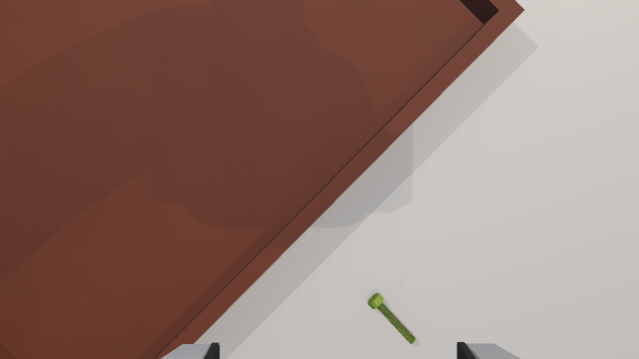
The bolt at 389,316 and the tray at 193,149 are 0.125 meters apart.
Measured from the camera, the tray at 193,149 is 0.217 meters away.
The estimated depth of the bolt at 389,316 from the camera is 0.215 meters.
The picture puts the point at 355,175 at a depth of 0.195 meters.
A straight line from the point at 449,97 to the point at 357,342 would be 0.129 meters long.
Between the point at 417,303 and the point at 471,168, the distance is 0.072 meters.
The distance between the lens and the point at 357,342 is 0.222 meters.
